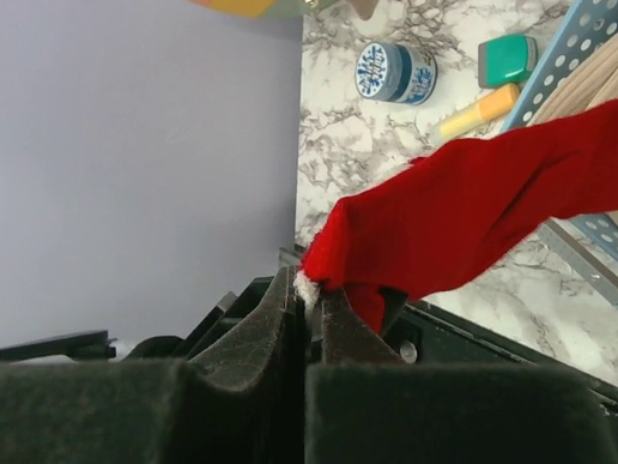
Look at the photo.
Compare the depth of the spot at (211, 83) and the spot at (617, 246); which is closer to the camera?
the spot at (617, 246)
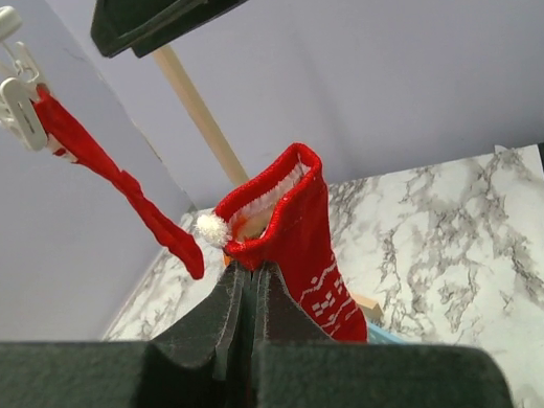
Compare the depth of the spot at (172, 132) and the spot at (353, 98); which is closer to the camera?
the spot at (353, 98)
